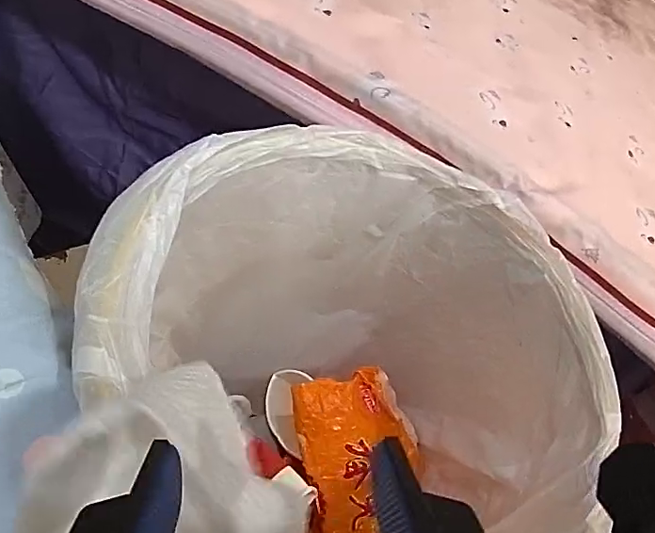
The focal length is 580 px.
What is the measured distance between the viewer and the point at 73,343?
19.2 centimetres

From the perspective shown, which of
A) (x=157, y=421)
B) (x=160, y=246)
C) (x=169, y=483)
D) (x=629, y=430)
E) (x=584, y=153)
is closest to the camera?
(x=169, y=483)

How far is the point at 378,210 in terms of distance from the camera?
1.077 feet

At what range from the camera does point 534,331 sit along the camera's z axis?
0.308 metres

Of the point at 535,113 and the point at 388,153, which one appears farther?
the point at 535,113

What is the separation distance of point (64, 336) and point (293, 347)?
0.691 feet

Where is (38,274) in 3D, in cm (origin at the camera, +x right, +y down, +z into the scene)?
(-12.7, 0.2, 23.3)

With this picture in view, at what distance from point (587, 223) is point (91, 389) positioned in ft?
0.869

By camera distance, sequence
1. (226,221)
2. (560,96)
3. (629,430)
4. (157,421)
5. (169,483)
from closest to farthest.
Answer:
(169,483) < (157,421) < (226,221) < (560,96) < (629,430)

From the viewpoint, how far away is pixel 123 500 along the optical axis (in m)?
0.090

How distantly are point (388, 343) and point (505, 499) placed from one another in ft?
0.466

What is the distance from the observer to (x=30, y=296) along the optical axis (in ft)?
0.701

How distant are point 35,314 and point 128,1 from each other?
21.3 cm

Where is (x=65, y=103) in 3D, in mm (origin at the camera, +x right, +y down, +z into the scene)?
(-309, -200, 623)

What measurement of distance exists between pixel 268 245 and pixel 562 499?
213 millimetres

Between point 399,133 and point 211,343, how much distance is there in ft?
0.592

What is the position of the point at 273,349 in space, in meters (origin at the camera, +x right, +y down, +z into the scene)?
(-0.037, 0.058, 0.400)

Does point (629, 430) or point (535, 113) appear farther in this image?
point (629, 430)

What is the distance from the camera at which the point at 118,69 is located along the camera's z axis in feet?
1.797

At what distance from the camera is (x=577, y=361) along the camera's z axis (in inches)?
11.09

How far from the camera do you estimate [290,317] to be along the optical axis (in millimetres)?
389

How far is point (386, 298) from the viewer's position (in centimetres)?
37.4
